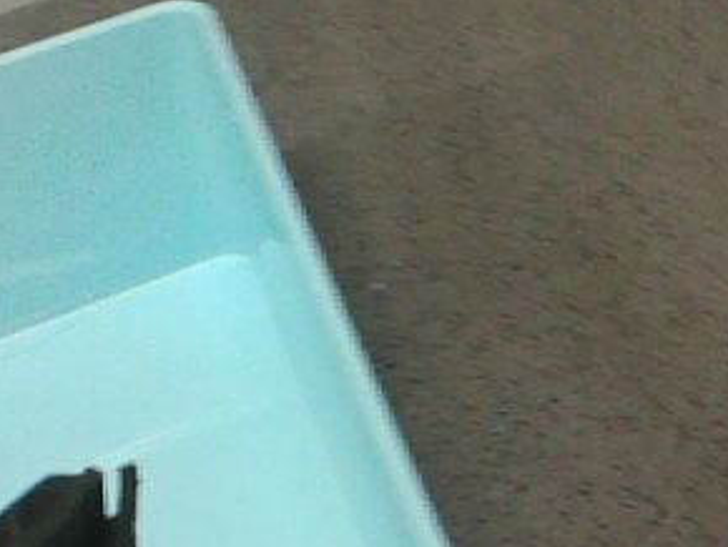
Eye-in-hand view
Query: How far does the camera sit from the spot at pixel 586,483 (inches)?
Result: 13.7 in
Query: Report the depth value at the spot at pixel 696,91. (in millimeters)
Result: 455 mm
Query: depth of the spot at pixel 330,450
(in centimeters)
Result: 36.9 cm
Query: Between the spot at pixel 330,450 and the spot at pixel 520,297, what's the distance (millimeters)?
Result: 83 mm
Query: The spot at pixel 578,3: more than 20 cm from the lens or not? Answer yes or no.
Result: yes
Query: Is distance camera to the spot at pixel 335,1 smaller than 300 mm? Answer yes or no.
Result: no
